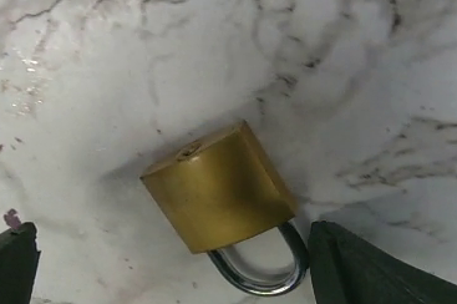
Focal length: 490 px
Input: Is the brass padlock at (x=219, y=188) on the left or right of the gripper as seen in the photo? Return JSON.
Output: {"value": "right"}
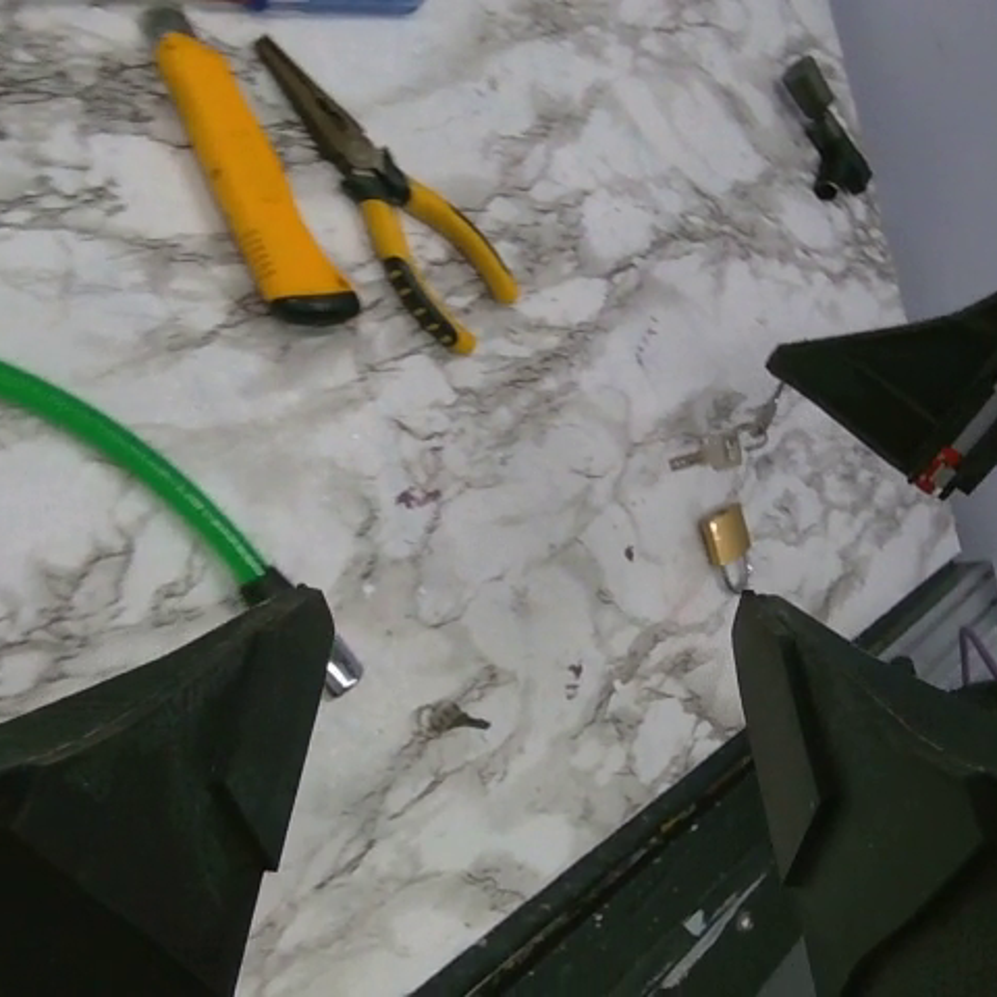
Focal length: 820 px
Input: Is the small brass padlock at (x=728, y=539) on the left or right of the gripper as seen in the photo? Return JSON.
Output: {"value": "right"}
